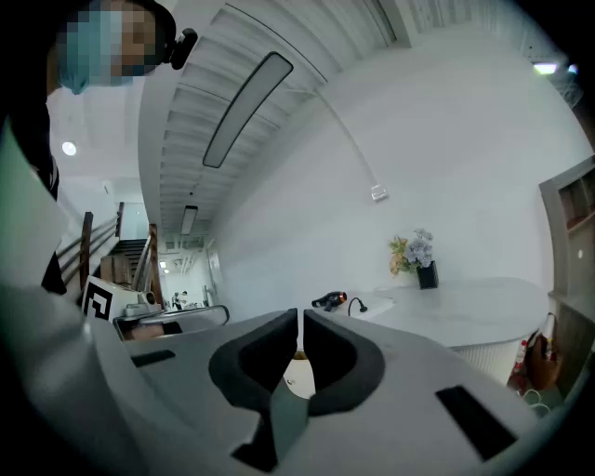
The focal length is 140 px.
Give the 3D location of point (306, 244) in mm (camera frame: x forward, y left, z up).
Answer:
(1230, -63, -38)

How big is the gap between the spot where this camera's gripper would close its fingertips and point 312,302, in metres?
0.88

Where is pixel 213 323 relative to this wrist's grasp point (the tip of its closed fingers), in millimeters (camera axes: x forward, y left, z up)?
(19, 86, -38)

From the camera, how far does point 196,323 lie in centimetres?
11.4

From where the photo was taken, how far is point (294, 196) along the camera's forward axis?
1.31 metres

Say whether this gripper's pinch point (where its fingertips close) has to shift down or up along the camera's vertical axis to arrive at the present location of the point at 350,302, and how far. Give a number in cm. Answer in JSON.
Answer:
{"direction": "down", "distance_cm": 33.2}

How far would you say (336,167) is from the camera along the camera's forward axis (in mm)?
1007

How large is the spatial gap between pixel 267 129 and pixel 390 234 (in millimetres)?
1819

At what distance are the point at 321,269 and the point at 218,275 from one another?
9.254 feet

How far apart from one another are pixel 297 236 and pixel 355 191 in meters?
0.63

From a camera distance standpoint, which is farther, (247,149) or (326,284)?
(247,149)

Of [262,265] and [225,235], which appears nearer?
[262,265]

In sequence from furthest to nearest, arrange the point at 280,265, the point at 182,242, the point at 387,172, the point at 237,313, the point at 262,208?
the point at 182,242 → the point at 237,313 → the point at 262,208 → the point at 280,265 → the point at 387,172

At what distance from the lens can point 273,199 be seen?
152.2cm

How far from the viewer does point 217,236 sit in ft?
9.67

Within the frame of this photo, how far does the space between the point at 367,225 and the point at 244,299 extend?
211.8 centimetres

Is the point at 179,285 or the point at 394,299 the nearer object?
the point at 394,299

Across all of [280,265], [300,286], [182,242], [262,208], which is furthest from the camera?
[182,242]

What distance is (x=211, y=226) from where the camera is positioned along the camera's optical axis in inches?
128.52

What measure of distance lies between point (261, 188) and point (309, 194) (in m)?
0.79

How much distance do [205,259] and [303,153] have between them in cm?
402.8

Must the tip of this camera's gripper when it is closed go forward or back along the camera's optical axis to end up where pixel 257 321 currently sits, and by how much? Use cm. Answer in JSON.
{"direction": "back", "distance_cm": 2.1}

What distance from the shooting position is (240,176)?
2130mm

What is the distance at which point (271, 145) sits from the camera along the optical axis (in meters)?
1.55

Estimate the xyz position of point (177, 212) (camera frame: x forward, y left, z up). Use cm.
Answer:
(244.2, 262.4, 58.8)

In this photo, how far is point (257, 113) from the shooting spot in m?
1.23

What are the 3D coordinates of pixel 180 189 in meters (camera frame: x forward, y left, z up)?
(1.913, 2.023, 0.866)
